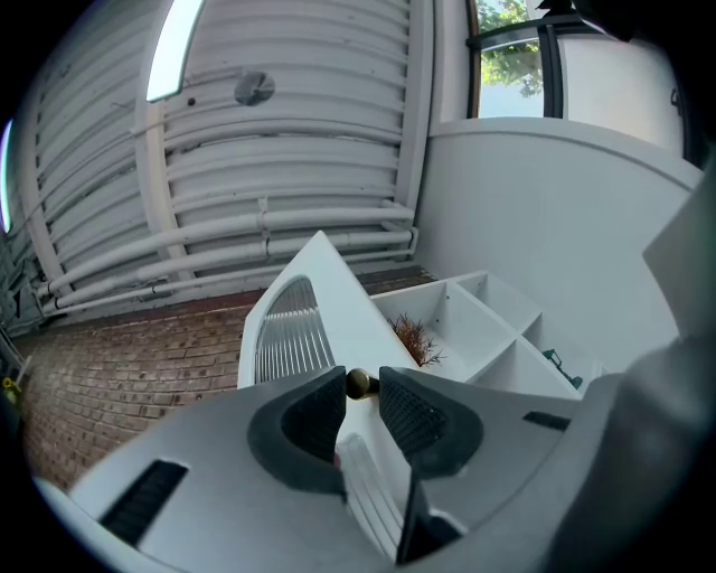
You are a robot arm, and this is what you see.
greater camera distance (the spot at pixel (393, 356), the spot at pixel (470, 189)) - the spot at pixel (470, 189)
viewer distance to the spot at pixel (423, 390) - 6.5 centimeters
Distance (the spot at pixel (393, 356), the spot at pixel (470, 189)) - 119.2 centimeters
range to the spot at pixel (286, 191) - 108.1 centimeters
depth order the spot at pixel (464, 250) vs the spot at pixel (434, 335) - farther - the spot at pixel (464, 250)
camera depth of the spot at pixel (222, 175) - 84.4 centimeters
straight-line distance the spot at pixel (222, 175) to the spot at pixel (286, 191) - 48.3 centimeters
